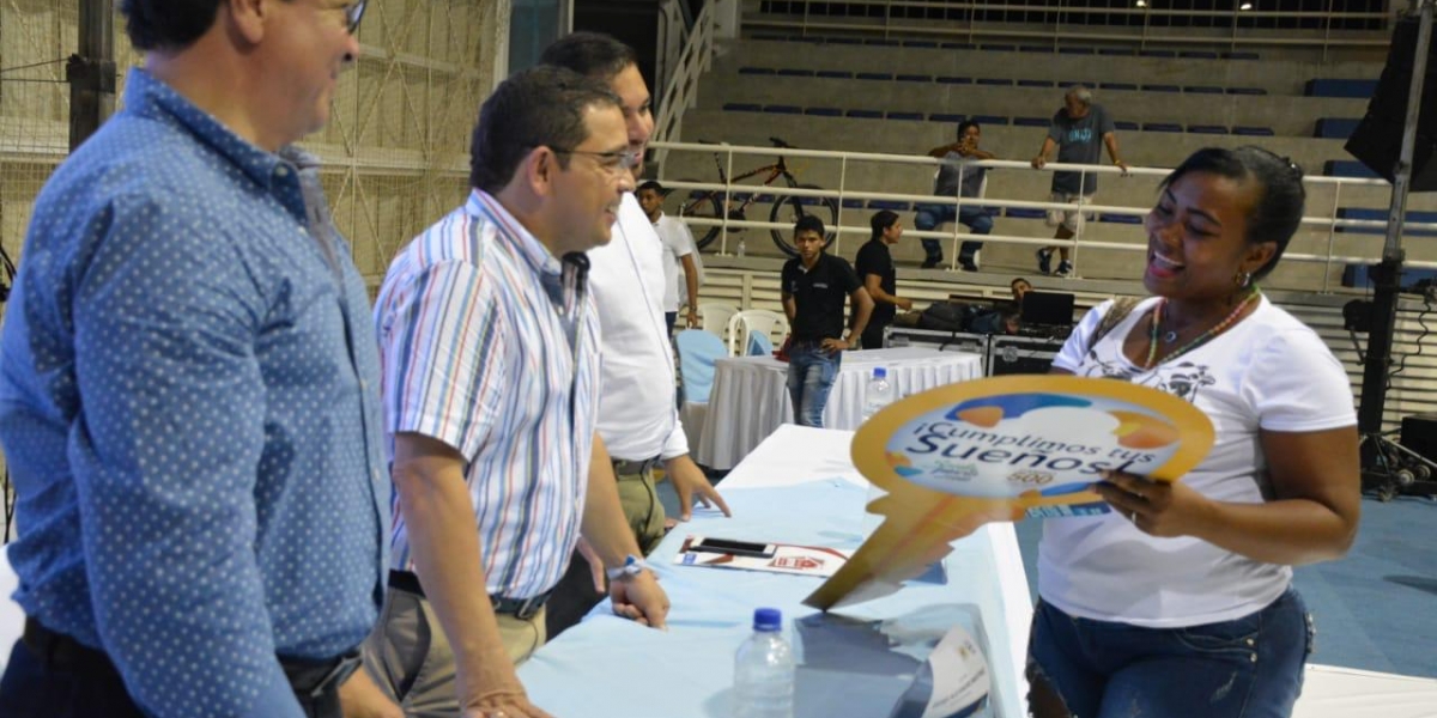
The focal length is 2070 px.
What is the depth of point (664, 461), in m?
3.985
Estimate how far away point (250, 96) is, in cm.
215.8
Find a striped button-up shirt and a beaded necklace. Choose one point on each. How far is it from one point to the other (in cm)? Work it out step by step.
Striped button-up shirt: at (496, 385), depth ~ 267.2 cm
Beaded necklace: at (1199, 338), depth ~ 289.6 cm
Difference across the image ~ 96.2 cm
Depth difference = 289.6 - 267.2 = 22.4 cm
Distance = sqrt(difference across the image**2 + depth difference**2) = sqrt(96.2**2 + 22.4**2) = 98.8 cm
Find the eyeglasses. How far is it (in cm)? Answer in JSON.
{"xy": [606, 158], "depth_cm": 284.7}
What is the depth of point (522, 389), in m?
2.716
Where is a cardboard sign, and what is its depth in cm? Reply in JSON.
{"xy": [1004, 464], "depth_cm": 264.1}
